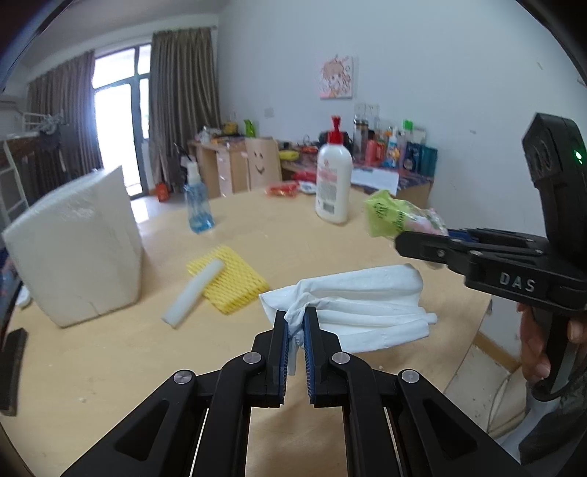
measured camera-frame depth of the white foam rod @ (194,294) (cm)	24.3
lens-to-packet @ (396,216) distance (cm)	15.0
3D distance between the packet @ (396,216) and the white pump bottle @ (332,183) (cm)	24.7
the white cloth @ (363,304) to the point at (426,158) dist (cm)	104.0
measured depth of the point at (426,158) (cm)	85.4
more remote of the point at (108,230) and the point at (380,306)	point at (108,230)
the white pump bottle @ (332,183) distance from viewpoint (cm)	37.7
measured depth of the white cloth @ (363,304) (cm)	13.1
